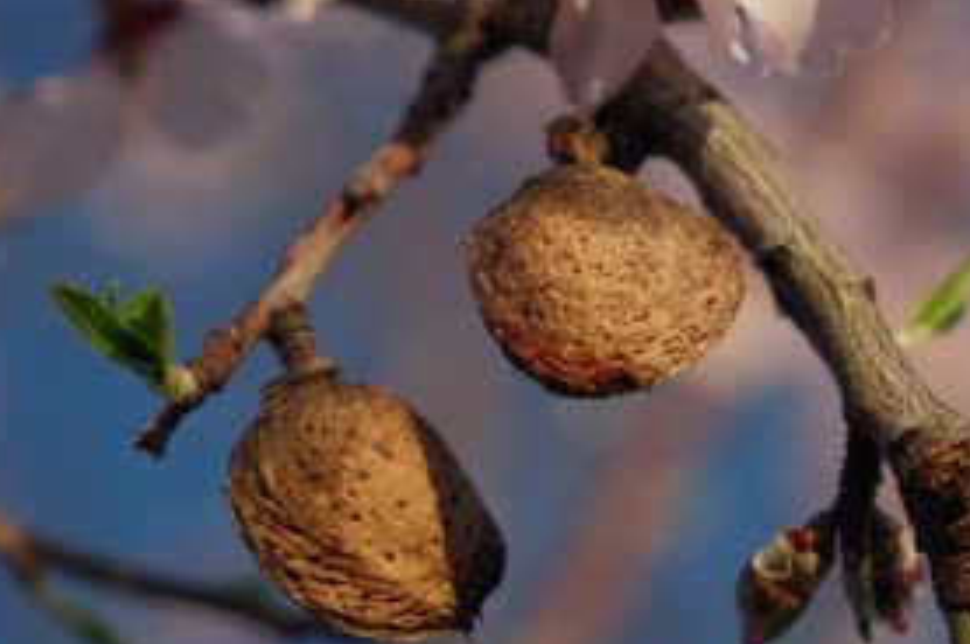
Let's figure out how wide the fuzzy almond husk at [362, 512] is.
1.0 inches, roughly.
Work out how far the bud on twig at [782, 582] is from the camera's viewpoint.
11.6 inches, roughly.
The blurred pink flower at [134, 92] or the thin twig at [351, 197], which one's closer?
Closer: the thin twig
